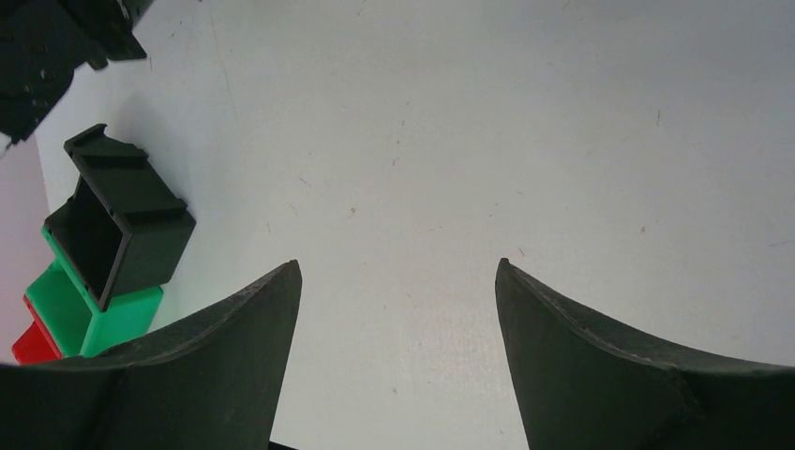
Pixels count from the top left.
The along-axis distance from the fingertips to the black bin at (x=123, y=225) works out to 16 centimeters.
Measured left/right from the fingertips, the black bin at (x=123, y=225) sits 26 centimeters left.
